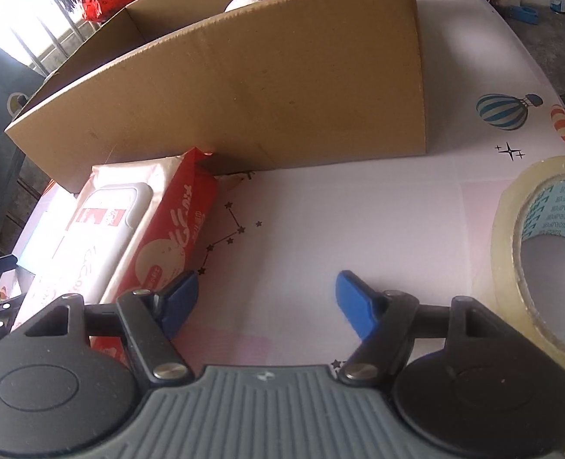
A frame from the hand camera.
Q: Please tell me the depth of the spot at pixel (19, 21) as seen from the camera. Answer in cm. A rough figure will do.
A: 90 centimeters
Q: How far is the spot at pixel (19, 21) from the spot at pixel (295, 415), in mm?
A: 1828 millimeters
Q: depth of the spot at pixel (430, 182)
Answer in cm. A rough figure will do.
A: 17 centimeters
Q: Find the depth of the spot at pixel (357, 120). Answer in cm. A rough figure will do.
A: 17 centimeters
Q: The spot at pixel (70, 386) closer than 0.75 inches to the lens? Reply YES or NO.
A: NO
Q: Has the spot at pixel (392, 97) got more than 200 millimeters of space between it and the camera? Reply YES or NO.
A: NO
